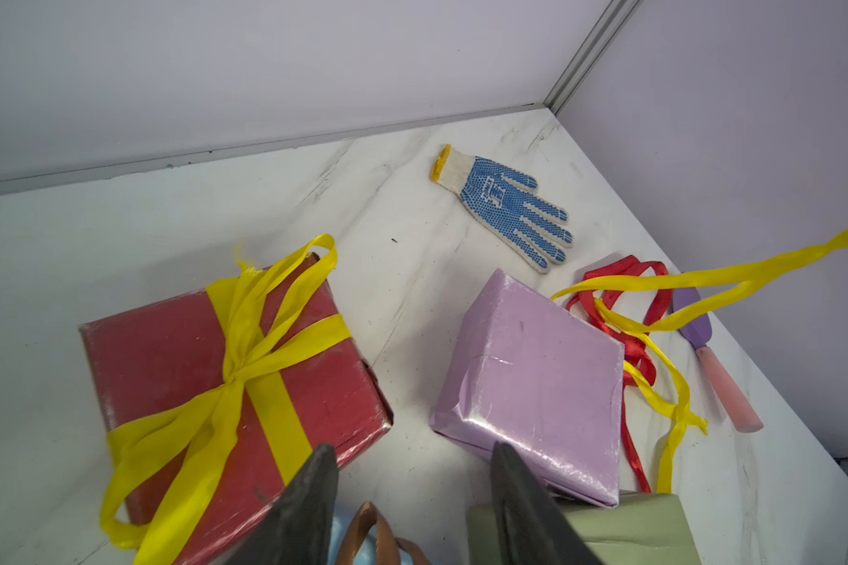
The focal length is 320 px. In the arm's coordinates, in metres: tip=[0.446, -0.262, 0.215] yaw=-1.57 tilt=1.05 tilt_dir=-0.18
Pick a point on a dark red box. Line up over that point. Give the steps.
Dark red box: at (160, 364)
Spot straight below the gripper: (345, 481)
Offset right in the image ≈ -0.120 m
Offset up in the image ≈ 0.051 m
Image right, in the arm's axes = (cos(yaw), sin(yaw)) = (cos(-1.57), sin(-1.57)) = (0.001, -1.000)
Image up, in the arm's axes = (-sin(yaw), cos(yaw)) = (1.000, 0.001)
Move = offset right × image right + offset up × image up = -0.120 × (0.001, -1.000) + 0.051 × (1.000, 0.001) = (0.051, 0.120) m
Goal = tip + move = (0.446, -0.262) + (0.051, 0.120) = (0.497, -0.142) m
Length of the move = √(0.051² + 0.120²) = 0.130 m
Lined up before moving (within 0.02 m)? 0.130 ≥ 0.02, so no
